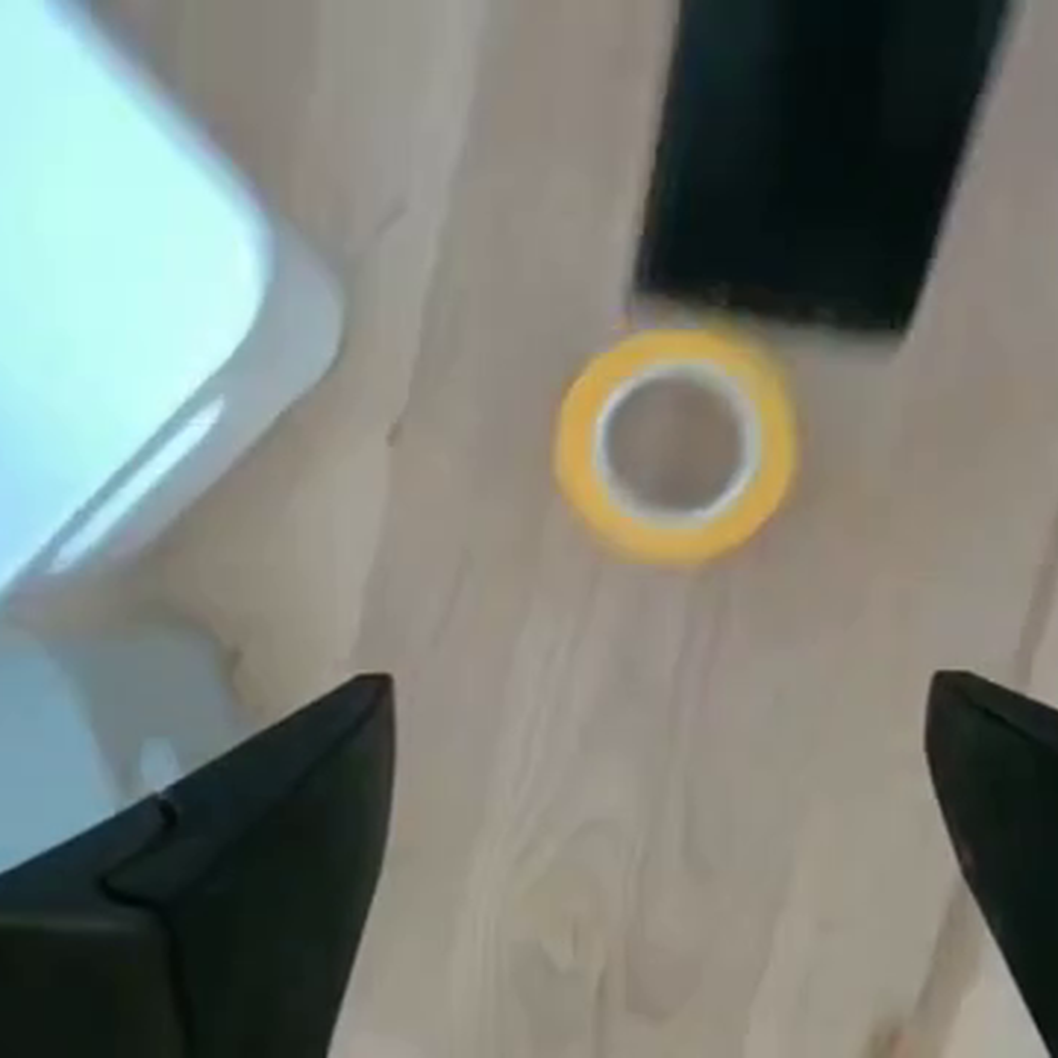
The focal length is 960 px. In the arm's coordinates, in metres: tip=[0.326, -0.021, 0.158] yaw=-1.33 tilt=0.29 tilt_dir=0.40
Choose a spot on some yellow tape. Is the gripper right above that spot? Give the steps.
Yellow tape: at (674, 539)
Going straight down, the gripper lands at: (635, 571)
Offset right in the image: about 0.010 m
Offset up in the image: about 0.010 m
Image right, in the arm's axes = (cos(yaw), sin(yaw)) = (cos(-1.33), sin(-1.33)) = (0.238, -0.971)
Image up, in the arm's axes = (-sin(yaw), cos(yaw)) = (0.971, 0.238)
Move = offset right * image right + offset up * image up = 0.010 * (0.238, -0.971) + 0.010 * (0.971, 0.238) = (0.012, -0.007) m
New position = tip + move = (0.326, -0.021) + (0.012, -0.007) = (0.338, -0.028) m
Length of the move = sqrt(0.012^2 + (-0.007)^2) = 0.014 m
Lined up (within 0.02 m)? 0.014 < 0.02, so yes
